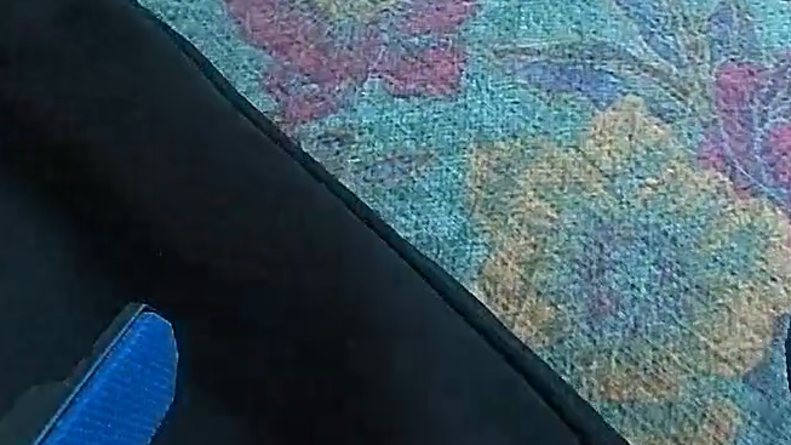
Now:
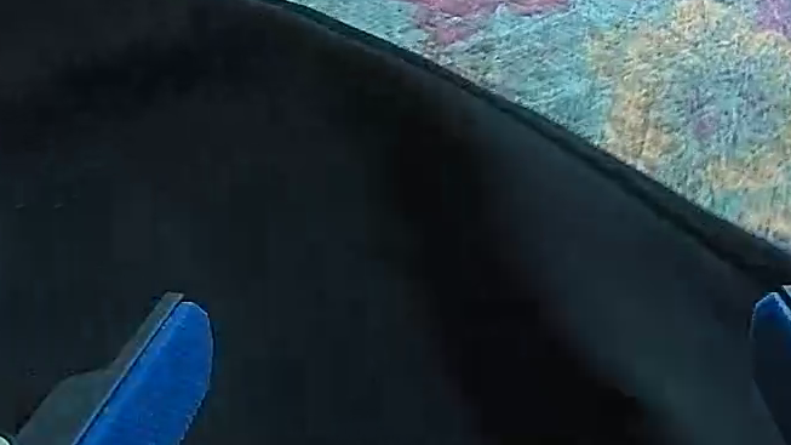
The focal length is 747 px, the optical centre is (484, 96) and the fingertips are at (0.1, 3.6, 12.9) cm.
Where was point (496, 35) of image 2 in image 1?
[358, 121]
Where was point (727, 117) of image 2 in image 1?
[632, 293]
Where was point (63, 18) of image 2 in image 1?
out of view
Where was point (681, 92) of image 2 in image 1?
[580, 248]
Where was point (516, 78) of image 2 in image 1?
[372, 191]
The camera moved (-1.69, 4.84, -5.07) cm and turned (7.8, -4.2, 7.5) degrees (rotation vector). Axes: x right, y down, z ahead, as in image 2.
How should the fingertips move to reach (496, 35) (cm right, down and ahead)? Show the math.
Same point in image 1: (358, 121)
Lens distortion: small
With the camera's turn undone = (358, 121) rotated by (-7.8, 4.2, -7.5) degrees = (423, 236)
Disparity in y = 236 − 35 = 201 px
Pixels from centre = 236 − 96 = 140 px
Depth = (focal length × move down − pixels from centre × move ahead) ÷ disparity = (747 × 4.84 − 140 × (-5.07)) ÷ 201 = (3615.48 − (-709.8)) ÷ 201 = 4325.28 ÷ 201 = 21.5 cm
Right of the camera = (x − centre x) × depth ÷ focal length = (496 − 484) × 21.5 ÷ 747 = 0.3 cm
Down from the camera = (y − centre y) × depth ÷ focal length = (35 − 96) × 21.5 ÷ 747 = -1.8 cm
From the fingertips = (right, down, depth) − fingertips = (0.3, -1.8, 21.5) − (0.1, 3.6, 12.9) = (0.2, -5.4, 8.6) cm
Between the fingers? no
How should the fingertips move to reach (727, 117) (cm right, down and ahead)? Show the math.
Same point in image 1: (632, 293)
Lens distortion: small
With the camera's turn undone = (632, 293) rotated by (-7.8, 4.2, -7.5) degrees = (731, 385)
Disparity in y = 385 − 117 = 268 px
Pixels from centre = 385 − 96 = 289 px
Depth = (focal length × move down − pixels from centre × move ahead) ÷ disparity = (747 × 4.84 − 289 × (-5.07)) ÷ 268 = (3615.48 − (-1465.23)) ÷ 268 = 5080.71 ÷ 268 = 19.0 cm
Right of the camera ≈ 6.4 cm
Down from the camera ≈ 0.5 cm
From the fingertips = (right, down, depth) − fingertips = (6.4, 0.5, 19.0) − (0.1, 3.6, 12.9) = (6.3, -3.1, 6.1) cm
Between the fingers? no
